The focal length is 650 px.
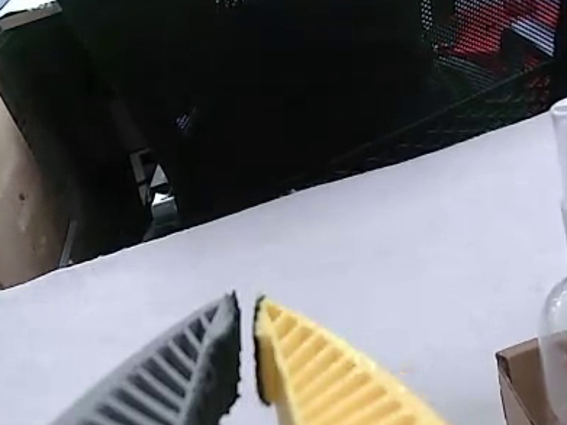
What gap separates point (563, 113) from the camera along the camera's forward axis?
0.502 ft

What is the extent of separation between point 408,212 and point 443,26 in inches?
9.39

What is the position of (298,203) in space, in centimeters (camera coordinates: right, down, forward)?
(1.0, -0.6, 43.1)

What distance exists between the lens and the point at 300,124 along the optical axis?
1.995ft

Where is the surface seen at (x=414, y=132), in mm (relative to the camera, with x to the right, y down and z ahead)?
(126, -77, 630)

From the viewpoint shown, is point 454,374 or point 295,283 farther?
point 295,283

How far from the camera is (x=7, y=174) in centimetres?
109.5

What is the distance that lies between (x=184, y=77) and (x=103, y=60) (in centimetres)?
6.8

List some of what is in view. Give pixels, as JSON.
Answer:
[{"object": "black mesh chair", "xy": [298, 0]}]

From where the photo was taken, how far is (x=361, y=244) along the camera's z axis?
0.38 meters

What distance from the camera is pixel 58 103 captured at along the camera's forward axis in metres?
1.40

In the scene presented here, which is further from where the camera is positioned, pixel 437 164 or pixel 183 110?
pixel 183 110

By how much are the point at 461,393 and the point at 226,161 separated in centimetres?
38.8

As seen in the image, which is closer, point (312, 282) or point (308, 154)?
point (312, 282)

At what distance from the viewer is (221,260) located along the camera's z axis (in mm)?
400

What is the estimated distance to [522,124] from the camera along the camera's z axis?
1.431 ft

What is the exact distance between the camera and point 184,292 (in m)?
0.38

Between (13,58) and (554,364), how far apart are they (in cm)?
126.9
